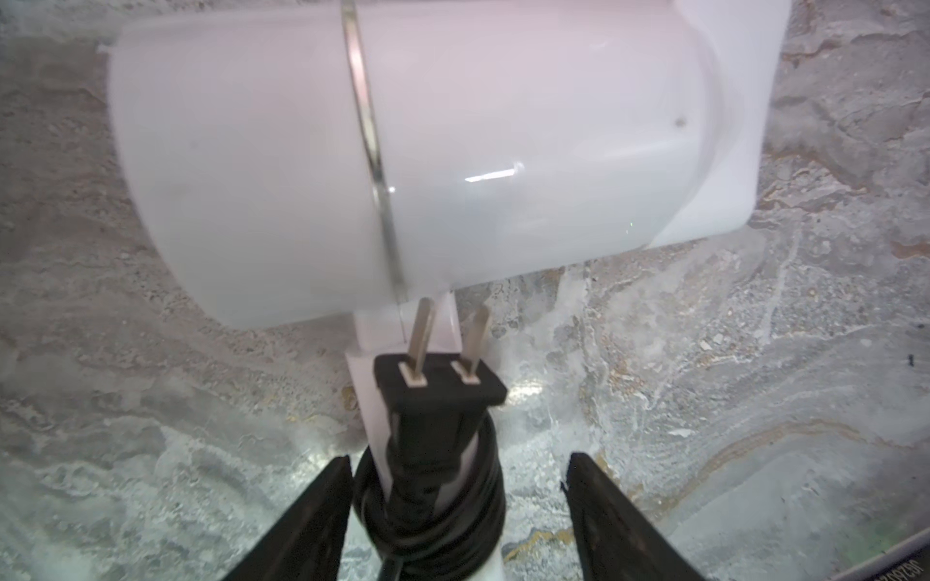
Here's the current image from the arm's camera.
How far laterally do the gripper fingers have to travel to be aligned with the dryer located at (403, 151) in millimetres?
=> left: 11 millimeters
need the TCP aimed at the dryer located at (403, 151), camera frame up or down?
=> up
